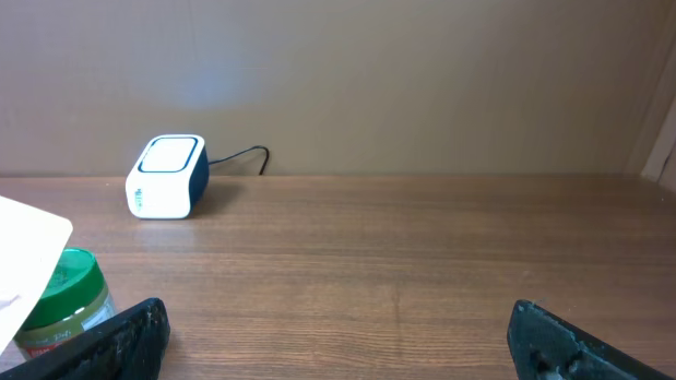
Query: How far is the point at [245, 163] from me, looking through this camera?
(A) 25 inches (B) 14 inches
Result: (A) 25 inches
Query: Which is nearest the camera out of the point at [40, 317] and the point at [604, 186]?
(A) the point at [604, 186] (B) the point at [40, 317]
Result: (B) the point at [40, 317]
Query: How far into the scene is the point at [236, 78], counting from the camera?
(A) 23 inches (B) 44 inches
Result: (A) 23 inches
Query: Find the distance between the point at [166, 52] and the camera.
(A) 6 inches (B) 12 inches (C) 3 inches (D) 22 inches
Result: (D) 22 inches
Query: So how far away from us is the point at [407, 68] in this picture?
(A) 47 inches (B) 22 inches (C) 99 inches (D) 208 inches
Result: (B) 22 inches
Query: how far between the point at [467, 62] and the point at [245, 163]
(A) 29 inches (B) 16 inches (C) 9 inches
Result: (B) 16 inches
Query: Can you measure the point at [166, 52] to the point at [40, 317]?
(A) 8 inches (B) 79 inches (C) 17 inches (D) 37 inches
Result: (C) 17 inches
